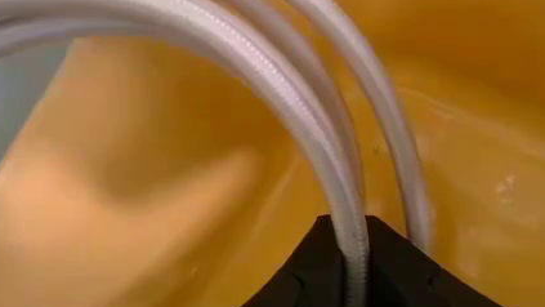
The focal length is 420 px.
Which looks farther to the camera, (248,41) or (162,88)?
(162,88)

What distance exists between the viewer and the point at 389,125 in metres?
0.10

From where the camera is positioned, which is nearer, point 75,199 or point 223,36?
point 223,36

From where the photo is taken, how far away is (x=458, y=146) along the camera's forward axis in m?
0.12

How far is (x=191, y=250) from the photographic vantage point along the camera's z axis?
0.440 feet

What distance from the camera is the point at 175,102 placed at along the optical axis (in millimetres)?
116

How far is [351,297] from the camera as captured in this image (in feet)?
0.27

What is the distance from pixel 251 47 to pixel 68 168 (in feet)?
0.20

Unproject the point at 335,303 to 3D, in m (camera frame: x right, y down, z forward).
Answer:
(0.010, 0.023, 0.063)

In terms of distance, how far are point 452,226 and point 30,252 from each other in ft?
0.37

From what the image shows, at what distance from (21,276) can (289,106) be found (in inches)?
3.19

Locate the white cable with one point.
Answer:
[287,101]

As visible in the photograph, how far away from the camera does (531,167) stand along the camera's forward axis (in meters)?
0.11

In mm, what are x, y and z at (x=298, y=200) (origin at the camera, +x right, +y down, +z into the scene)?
(9, 15, 136)

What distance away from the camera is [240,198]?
0.14 meters

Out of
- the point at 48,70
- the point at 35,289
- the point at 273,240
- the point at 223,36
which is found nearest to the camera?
the point at 223,36

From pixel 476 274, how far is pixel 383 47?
0.07 m

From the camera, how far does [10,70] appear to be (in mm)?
230
